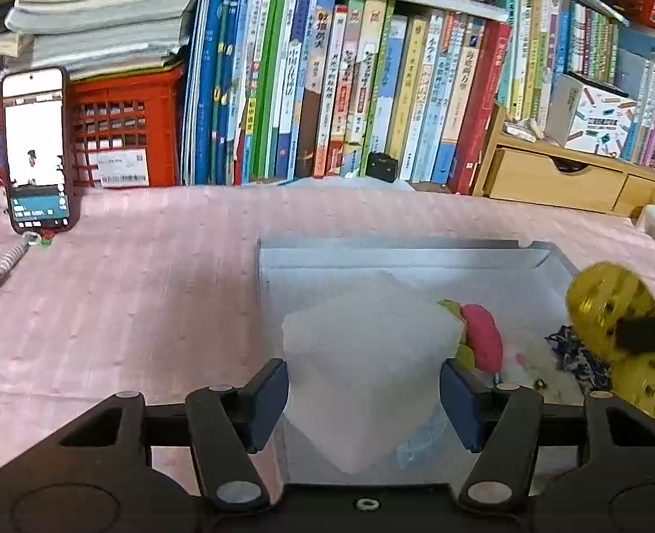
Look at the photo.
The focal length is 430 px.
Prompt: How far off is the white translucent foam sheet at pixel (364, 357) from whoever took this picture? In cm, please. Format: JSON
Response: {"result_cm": 14.0}

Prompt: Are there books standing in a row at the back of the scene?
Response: Yes, many books stand in a row at the back.

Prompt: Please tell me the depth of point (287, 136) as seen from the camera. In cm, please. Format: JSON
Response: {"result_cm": 48.1}

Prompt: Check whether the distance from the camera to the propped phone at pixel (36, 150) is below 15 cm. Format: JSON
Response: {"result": false}

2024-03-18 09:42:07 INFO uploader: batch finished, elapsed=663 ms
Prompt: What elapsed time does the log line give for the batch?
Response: 663 ms

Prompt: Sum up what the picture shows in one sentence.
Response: A black gripper is in front of a tray of assorted items on a pink-covered surface, with books lined up behind.

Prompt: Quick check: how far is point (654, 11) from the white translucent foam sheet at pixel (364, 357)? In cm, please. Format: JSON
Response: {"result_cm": 69.9}

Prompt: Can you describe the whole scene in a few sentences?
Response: A shallow pale tray holding a white translucent sheet and some small colourful items sits on a pink cloth. Behind it are a row of books, an orange-red plastic basket with papers on top and a small wooden drawer unit, with a phone standing at the left. Black gripper parts reach in along the bottom edge.

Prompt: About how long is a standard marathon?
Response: A standard marathon is about 42.2 kilometres long.

